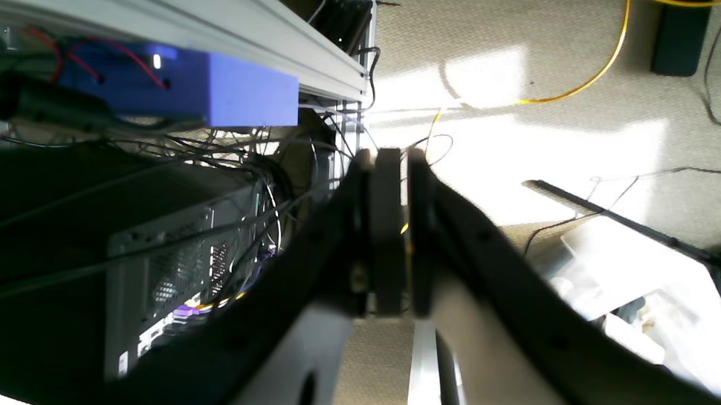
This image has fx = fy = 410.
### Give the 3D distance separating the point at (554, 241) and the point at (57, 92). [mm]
The distance is about 899 millimetres.

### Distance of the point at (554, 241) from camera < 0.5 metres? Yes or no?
no

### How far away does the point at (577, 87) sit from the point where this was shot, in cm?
I'd say 79.3 centimetres.

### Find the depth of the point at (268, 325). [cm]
It's about 6.4 centimetres away.

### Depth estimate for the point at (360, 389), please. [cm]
Roughly 99.6 centimetres.

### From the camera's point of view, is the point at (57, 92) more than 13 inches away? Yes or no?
no

